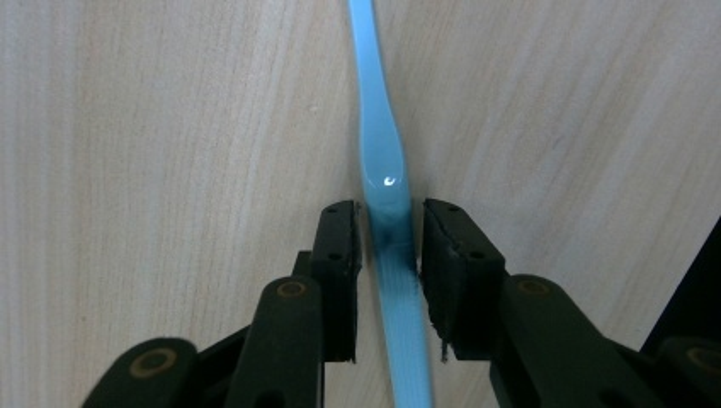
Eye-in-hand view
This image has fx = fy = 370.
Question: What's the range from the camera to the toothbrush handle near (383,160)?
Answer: Roughly 10.2 centimetres from the viewpoint.

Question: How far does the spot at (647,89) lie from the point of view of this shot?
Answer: Approximately 10.1 centimetres.

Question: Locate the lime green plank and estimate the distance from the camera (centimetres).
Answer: I can't tell, because I don't see any lime green plank.

